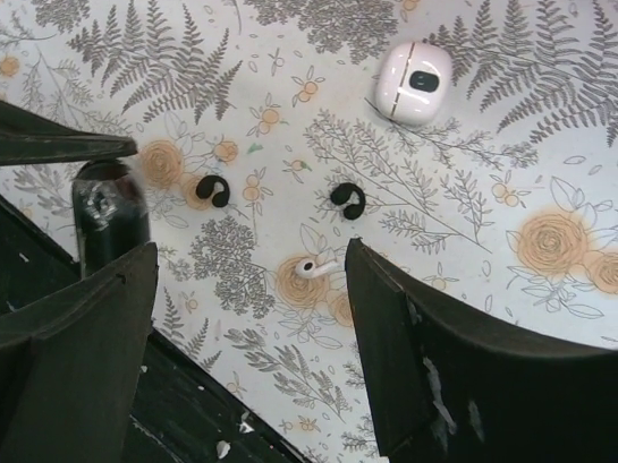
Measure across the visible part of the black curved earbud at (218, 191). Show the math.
Physical span ≈ 2.5 cm
Edges: (200, 182), (228, 197)
Span in pixels = √((228 − 200)² + (197 − 182)²) = 32 px
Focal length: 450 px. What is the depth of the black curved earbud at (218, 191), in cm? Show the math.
Depth = focal length × physical span / span in pixels = 450 × 2.5 / 32 = 35.2 cm
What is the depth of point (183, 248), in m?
0.361
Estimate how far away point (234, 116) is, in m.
0.347
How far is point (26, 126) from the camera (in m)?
0.166
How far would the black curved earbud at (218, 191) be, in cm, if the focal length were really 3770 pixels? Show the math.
Depth = focal length × physical span / span in pixels = 3770 × 2.5 / 32 = 294.5 cm
